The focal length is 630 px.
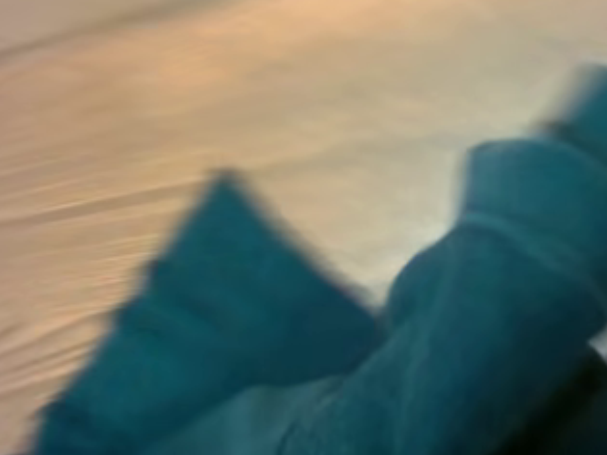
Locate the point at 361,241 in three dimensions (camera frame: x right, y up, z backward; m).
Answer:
(0.042, -0.010, -0.441)

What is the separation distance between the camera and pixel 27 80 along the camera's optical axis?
0.613 meters

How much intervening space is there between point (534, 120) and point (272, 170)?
196mm

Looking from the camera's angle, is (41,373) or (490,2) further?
(41,373)

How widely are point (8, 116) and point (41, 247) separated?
5.34 inches

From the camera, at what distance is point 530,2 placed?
1.408 ft

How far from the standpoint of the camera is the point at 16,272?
56.4 cm

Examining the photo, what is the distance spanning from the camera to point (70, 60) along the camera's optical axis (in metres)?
0.597

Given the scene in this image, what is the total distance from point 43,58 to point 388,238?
377mm

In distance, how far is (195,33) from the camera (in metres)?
0.546

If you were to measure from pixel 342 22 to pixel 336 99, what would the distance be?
6.4 cm

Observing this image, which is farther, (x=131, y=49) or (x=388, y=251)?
(x=131, y=49)

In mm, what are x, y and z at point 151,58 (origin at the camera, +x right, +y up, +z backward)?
(-125, 142, -559)

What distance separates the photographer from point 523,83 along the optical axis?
41.8cm

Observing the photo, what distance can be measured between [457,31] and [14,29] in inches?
15.60

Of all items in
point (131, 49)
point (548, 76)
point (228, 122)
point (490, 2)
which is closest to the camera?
point (548, 76)

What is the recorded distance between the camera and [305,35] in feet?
1.643

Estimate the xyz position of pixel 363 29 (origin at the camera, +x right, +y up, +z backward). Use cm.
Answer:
(4.7, 15.1, -48.0)

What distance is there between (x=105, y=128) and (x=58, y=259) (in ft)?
0.380

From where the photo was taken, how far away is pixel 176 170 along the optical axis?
1.710 ft

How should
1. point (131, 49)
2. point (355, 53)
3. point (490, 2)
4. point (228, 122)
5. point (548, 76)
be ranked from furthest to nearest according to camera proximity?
point (131, 49) > point (228, 122) > point (355, 53) > point (490, 2) > point (548, 76)

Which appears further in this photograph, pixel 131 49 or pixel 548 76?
pixel 131 49

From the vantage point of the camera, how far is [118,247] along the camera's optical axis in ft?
1.729
